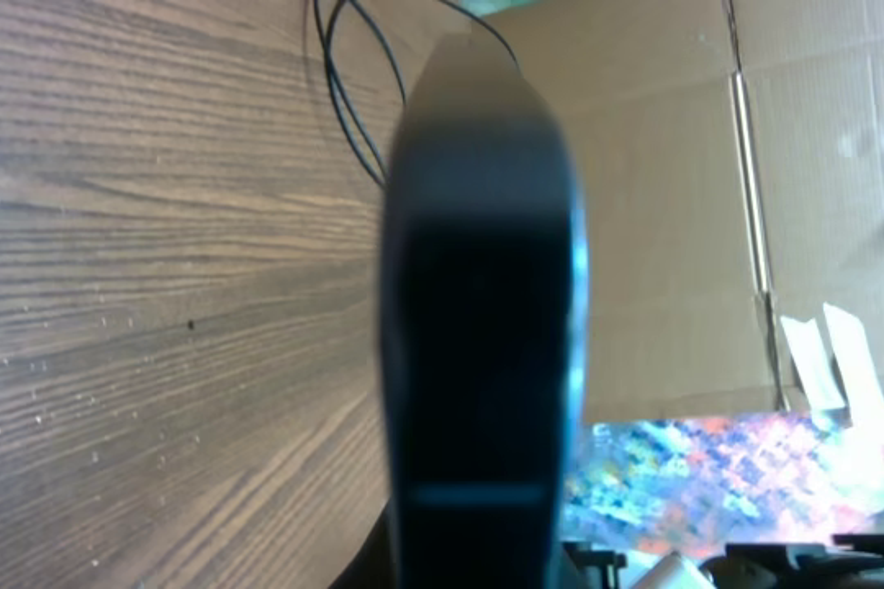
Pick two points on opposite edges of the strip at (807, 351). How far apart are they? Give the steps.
Physical size ≈ 16.4 cm
Edge pixels: (797, 321), (828, 407)
Apparent size = √((828 − 797)² + (407 − 321)²) = 91 px
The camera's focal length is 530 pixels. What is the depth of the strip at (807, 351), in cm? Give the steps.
Depth = focal length × physical size / apparent size = 530 × 16.4 / 91 = 95.5 cm
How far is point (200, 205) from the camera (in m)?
0.300
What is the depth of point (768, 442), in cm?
96.6
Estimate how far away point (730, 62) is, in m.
0.886
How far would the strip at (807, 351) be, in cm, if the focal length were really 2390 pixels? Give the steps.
Depth = focal length × physical size / apparent size = 2390 × 16.4 / 91 = 430.7 cm
